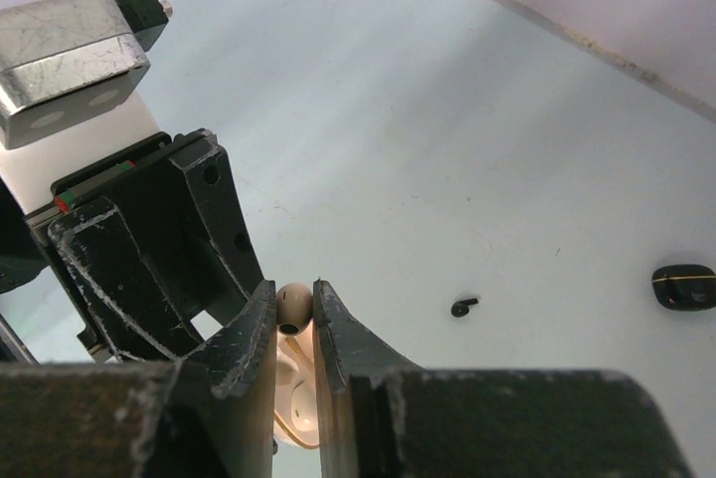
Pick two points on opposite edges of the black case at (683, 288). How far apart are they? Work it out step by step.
Actual span ~ 4.5 cm
Endpoints: (683, 264), (683, 311)
Span in pixels = 311 - 264 = 47 px
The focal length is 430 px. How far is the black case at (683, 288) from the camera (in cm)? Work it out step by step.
Distance = focal length * actual span / span in pixels = 430 * 4.5 / 47 = 41.2 cm
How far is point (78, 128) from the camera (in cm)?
14.8
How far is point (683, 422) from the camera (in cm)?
38.6
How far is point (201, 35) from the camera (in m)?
0.584
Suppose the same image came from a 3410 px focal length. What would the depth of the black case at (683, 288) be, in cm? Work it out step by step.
Distance = focal length * actual span / span in pixels = 3410 * 4.5 / 47 = 326.5 cm
